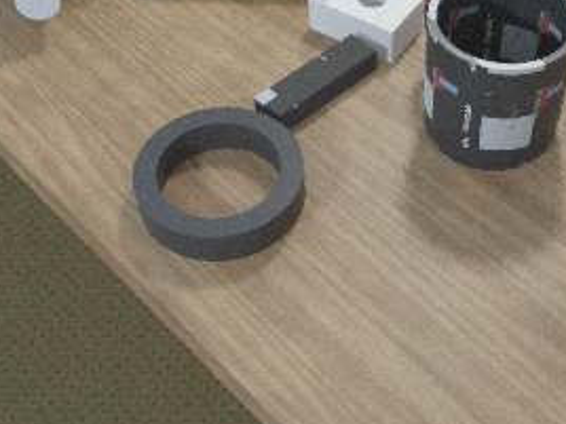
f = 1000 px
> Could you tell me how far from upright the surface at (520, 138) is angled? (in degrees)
About 2°.
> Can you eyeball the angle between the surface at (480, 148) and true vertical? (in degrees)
About 2°.
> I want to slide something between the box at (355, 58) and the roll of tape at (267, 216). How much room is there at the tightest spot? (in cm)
About 0.7 cm.
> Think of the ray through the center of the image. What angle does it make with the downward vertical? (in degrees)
About 38°.
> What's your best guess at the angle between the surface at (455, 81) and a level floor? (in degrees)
About 90°.
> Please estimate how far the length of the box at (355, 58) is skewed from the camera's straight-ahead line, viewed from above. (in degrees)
About 53°.
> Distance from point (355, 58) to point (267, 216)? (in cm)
About 14.9 cm.
